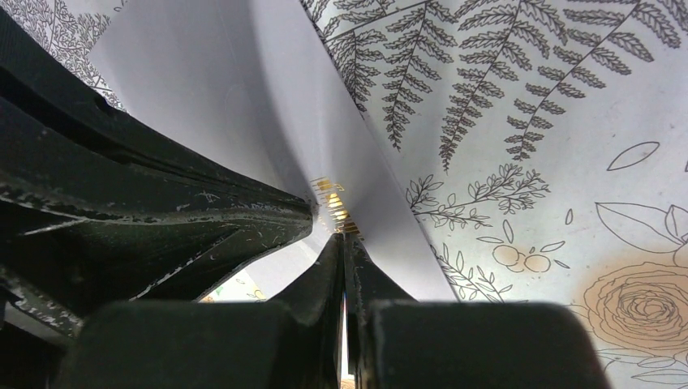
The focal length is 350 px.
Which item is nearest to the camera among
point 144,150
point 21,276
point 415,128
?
point 21,276

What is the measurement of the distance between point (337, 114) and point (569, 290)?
0.104 metres

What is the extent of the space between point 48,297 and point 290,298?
2.24 inches

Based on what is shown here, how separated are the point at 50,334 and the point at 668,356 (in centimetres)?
19.4

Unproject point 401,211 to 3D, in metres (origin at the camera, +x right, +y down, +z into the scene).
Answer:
(0.021, 0.005, 0.135)

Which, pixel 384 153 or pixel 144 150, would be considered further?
pixel 384 153

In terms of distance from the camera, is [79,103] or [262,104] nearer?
[79,103]

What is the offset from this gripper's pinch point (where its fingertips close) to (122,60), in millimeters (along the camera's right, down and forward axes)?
(-99, -80, 5)

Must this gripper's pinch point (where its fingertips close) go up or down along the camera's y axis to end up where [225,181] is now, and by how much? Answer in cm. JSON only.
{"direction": "up", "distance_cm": 2.4}

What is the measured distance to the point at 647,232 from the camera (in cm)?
10.4

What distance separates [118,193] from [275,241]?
0.066m

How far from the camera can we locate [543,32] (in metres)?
0.089

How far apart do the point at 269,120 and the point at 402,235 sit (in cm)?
6.9

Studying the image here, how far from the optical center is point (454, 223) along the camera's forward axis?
0.423 feet

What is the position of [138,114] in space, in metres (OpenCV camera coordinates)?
(-0.101, -0.041, 0.168)

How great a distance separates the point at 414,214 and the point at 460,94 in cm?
4.8

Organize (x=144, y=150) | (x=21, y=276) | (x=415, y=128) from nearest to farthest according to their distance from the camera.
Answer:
(x=21, y=276) → (x=144, y=150) → (x=415, y=128)

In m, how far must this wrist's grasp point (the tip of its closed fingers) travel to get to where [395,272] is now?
0.026

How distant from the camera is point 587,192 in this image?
0.105 m

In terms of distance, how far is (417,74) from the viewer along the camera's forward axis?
0.351ft

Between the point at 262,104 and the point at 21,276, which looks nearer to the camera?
the point at 21,276

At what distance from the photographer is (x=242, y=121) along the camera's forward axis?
0.143 metres

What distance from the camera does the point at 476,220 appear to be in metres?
0.125

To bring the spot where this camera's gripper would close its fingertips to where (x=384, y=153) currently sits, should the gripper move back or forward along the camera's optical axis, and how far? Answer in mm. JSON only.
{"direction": "back", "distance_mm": 23}

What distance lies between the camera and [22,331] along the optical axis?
9.5 cm

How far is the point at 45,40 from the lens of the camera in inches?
6.62

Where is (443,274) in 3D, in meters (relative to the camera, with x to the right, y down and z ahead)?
(0.039, 0.031, 0.142)
